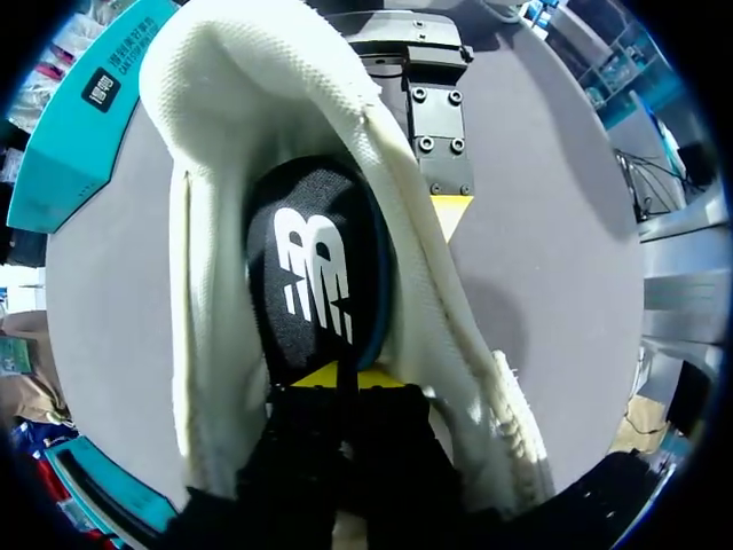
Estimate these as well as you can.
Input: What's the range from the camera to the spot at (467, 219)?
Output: 13.8 centimeters
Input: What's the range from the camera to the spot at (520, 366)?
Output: 13.2 centimeters
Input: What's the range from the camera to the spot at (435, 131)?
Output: 7.2 centimeters
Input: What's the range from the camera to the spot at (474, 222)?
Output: 13.8 centimeters
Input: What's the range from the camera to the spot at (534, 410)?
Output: 12.9 centimeters
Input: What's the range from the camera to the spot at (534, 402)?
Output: 13.0 centimeters
